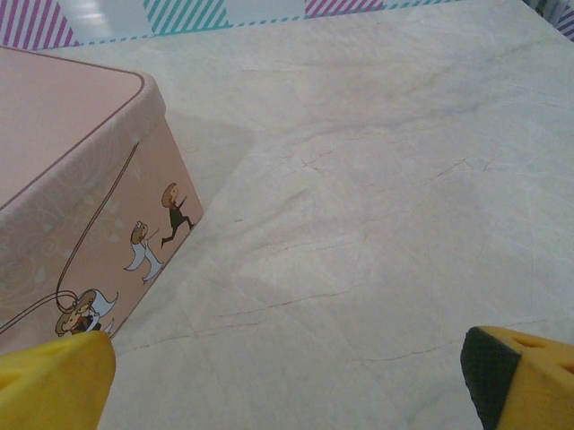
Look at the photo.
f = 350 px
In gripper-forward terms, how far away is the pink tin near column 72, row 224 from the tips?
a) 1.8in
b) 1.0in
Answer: a
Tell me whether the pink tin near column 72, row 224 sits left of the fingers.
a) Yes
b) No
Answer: a
